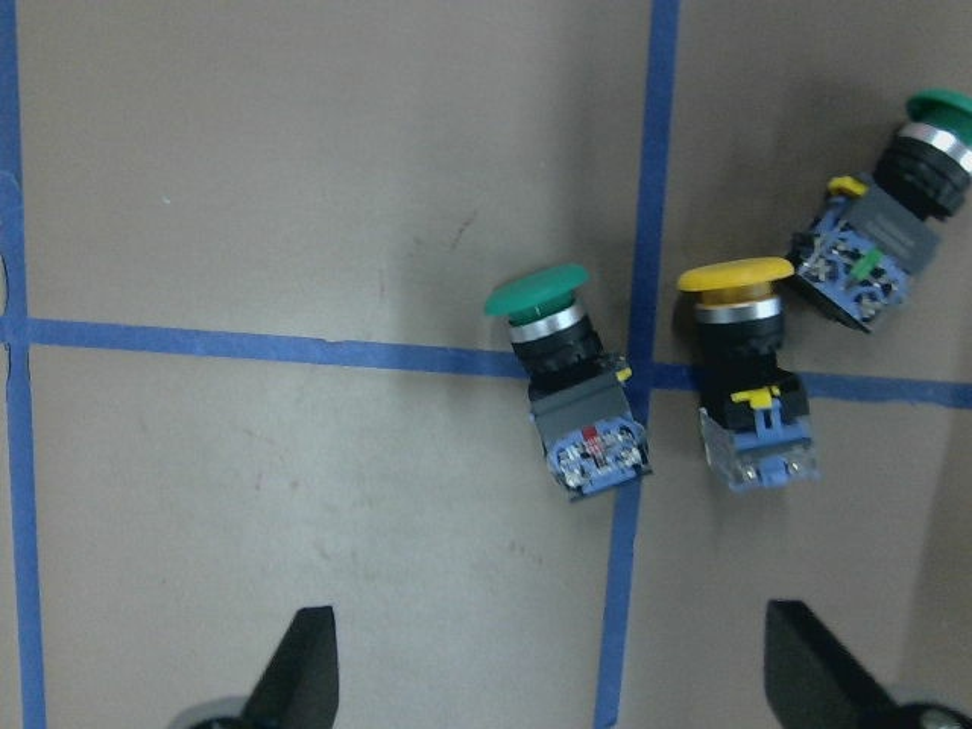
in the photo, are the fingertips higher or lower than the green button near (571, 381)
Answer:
lower
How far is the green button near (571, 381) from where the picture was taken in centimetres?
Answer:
24cm
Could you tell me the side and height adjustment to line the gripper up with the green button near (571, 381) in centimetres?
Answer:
right by 2cm; up by 4cm
